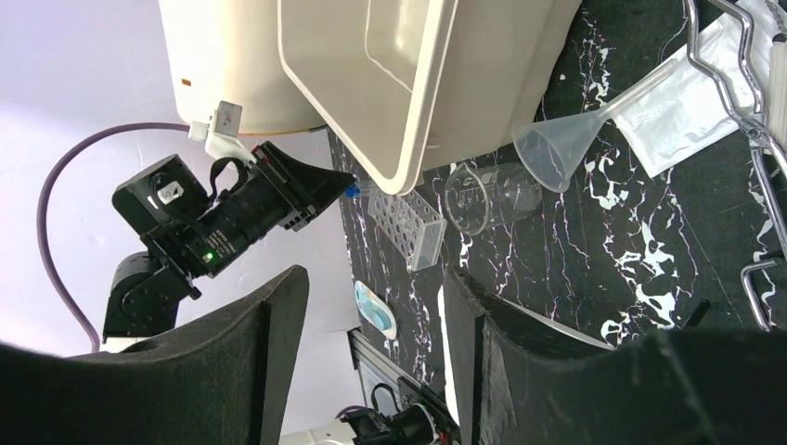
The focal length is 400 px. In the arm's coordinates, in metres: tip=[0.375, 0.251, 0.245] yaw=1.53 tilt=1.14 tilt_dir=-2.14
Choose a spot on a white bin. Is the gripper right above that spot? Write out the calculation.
White bin: at (419, 97)
Spot straight below the gripper: (698, 187)
Gap right in the image ≈ -0.094 m
Gap up in the image ≈ 0.053 m
Image right, in the arm's axes = (cos(yaw), sin(yaw)) = (cos(1.53), sin(1.53)) = (0.041, 0.999)
Image up, in the arm's axes = (-sin(yaw), cos(yaw)) = (-0.999, 0.041)
Move = gap right × image right + gap up × image up = -0.094 × (0.041, 0.999) + 0.053 × (-0.999, 0.041) = (-0.057, -0.092) m
New position = tip + move = (0.375, 0.251) + (-0.057, -0.092) = (0.318, 0.159) m
Distance to move = √((-0.057)² + (-0.092)²) = 0.108 m
Lined up (within 0.02 m)? 0.108 ≥ 0.02, so no
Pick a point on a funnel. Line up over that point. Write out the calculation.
Funnel: at (553, 141)
Spot straight below the gripper: (698, 187)
Gap right in the image ≈ -0.083 m
Gap up in the image ≈ 0.019 m
Image right, in the arm's axes = (cos(yaw), sin(yaw)) = (cos(1.53), sin(1.53)) = (0.041, 0.999)
Image up, in the arm's axes = (-sin(yaw), cos(yaw)) = (-0.999, 0.041)
Move = gap right × image right + gap up × image up = -0.083 × (0.041, 0.999) + 0.019 × (-0.999, 0.041) = (-0.022, -0.082) m
New position = tip + move = (0.375, 0.251) + (-0.022, -0.082) = (0.353, 0.169) m
Distance to move = √((-0.022)² + (-0.082)²) = 0.085 m
Lined up before the move (within 0.02 m)? 0.085 ≥ 0.02, so no
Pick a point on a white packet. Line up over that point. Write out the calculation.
White packet: at (676, 120)
Spot straight below the gripper: (698, 187)
Gap right in the image ≈ -0.022 m
Gap up in the image ≈ 0.040 m
Image right, in the arm's axes = (cos(yaw), sin(yaw)) = (cos(1.53), sin(1.53)) = (0.041, 0.999)
Image up, in the arm's axes = (-sin(yaw), cos(yaw)) = (-0.999, 0.041)
Move = gap right × image right + gap up × image up = -0.022 × (0.041, 0.999) + 0.040 × (-0.999, 0.041) = (-0.041, -0.020) m
New position = tip + move = (0.375, 0.251) + (-0.041, -0.020) = (0.334, 0.231) m
Distance to move = √((-0.041)² + (-0.020)²) = 0.046 m
Lined up before the move (within 0.02 m)? 0.046 ≥ 0.02, so no
